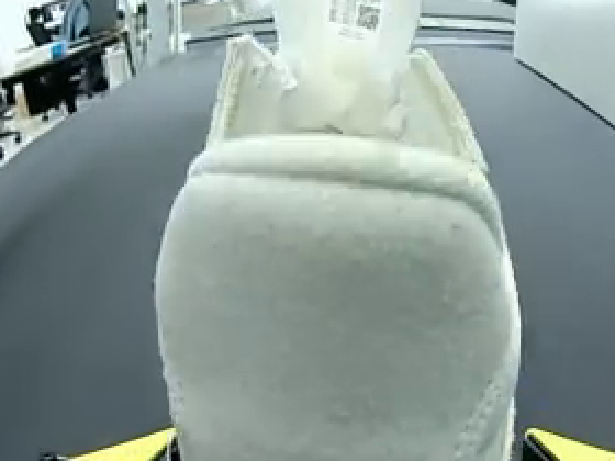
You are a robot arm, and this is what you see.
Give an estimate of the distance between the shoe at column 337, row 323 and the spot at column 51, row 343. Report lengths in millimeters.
196mm
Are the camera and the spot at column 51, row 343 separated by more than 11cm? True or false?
true
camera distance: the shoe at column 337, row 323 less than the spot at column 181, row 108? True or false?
true
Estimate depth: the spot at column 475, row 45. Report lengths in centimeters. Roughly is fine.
79cm
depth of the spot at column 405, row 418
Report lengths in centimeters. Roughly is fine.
7cm
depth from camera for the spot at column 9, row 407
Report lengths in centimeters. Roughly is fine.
17cm
